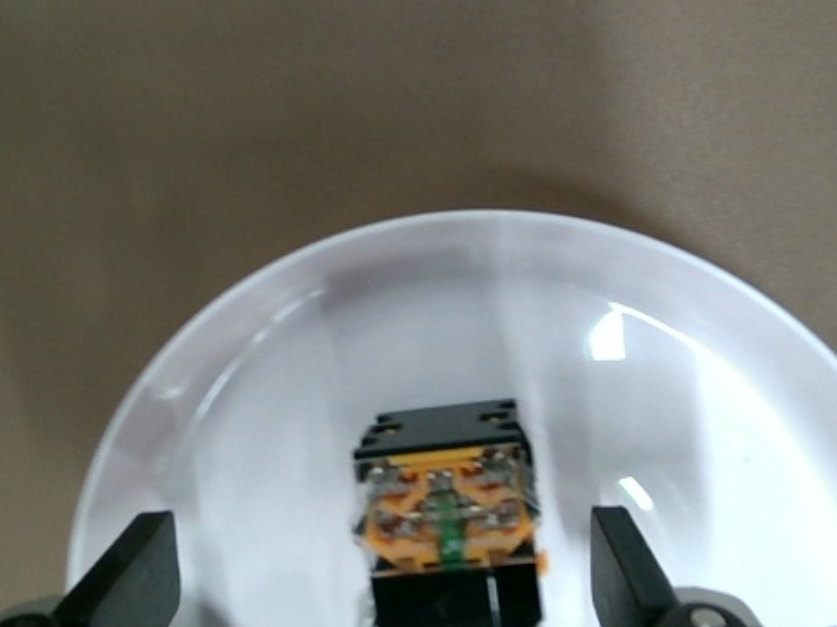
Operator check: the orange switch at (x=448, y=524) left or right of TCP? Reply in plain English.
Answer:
Should be right.
